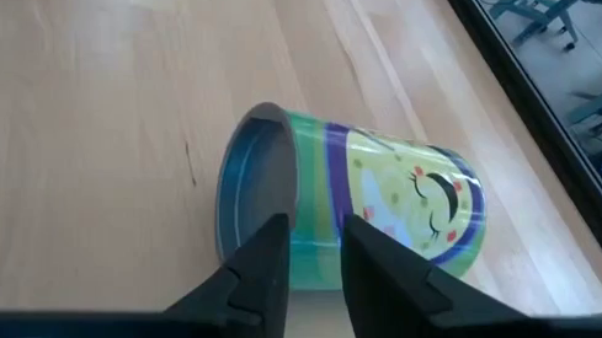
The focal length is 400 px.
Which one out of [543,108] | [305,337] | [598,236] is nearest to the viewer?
[305,337]

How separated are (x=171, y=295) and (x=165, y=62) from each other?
11.4cm

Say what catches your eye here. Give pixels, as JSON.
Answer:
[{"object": "tipped can", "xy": [356, 209]}]

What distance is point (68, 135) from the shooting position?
0.147m

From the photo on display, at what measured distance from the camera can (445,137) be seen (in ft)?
0.947

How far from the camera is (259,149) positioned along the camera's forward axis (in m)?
0.150

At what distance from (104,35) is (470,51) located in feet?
1.114

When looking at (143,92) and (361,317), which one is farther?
(143,92)

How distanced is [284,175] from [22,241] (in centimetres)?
8.7

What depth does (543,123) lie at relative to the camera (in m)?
0.361

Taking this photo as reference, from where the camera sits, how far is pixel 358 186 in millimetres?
127

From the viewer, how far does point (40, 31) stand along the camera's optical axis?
16.4cm

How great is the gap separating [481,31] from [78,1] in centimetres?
37.3

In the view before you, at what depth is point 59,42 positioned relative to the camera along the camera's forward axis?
0.167 meters

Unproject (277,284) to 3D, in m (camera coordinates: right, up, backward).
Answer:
(-0.005, -0.022, -0.076)

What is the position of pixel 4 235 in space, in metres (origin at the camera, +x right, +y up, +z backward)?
(-0.094, -0.021, -0.119)

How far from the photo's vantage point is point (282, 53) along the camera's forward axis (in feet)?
0.799

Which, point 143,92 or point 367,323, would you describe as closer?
point 367,323
